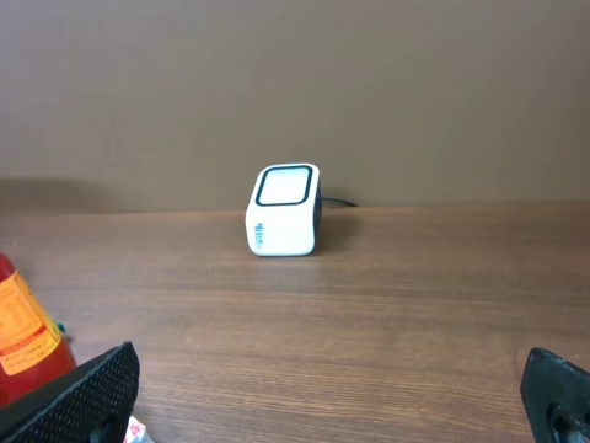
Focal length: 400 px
Suppose the bottle at pixel (16, 345) and the white barcode scanner at pixel (283, 209) were shifted, keeping their distances from the camera, so it looked straight through both. Which would be at the back, the white barcode scanner at pixel (283, 209) or the bottle at pixel (16, 345)?

the white barcode scanner

Which side of the bottle at pixel (16, 345), left or right from the camera's view, is nearer to the white barcode scanner at pixel (283, 209) for a hand to reach in?

right

With +z pointing forward from the camera, does the white barcode scanner at pixel (283, 209) have the greater z coordinate compared with the bottle at pixel (16, 345)?

yes

Is the gripper's right side, from the camera's view, the side facing the bottle at pixel (16, 345)?

no

